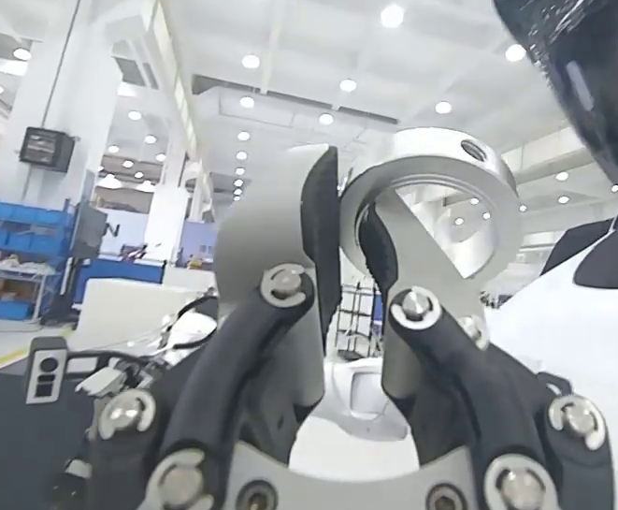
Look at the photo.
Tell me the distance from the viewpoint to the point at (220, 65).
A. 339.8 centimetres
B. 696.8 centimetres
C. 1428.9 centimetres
B. 696.8 centimetres
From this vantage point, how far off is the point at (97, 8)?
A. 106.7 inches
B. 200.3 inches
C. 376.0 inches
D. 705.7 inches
B. 200.3 inches
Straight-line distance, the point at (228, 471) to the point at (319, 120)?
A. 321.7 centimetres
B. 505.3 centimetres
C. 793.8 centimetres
C. 793.8 centimetres
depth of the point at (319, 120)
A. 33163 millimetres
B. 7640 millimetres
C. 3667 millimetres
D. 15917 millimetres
B. 7640 millimetres
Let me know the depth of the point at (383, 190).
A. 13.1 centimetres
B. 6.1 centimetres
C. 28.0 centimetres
A. 13.1 centimetres
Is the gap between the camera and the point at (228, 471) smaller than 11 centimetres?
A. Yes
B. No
A. Yes
